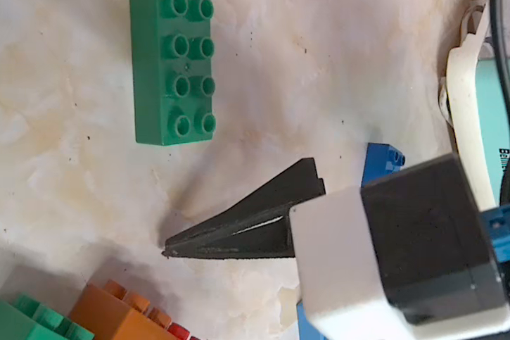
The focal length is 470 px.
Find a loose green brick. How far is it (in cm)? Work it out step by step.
Location: (171, 64)
Endpoints: (133, 65), (212, 63)
Apparent size = √((212 − 133)² + (65 − 63)²) = 79 px
Real size ≈ 3.6 cm
Distance = focal length × real size ÷ apparent size = 470 × 3.6 ÷ 79 = 21.4 cm
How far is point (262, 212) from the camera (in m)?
0.21
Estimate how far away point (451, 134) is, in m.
0.57
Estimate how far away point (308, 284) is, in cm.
11.4
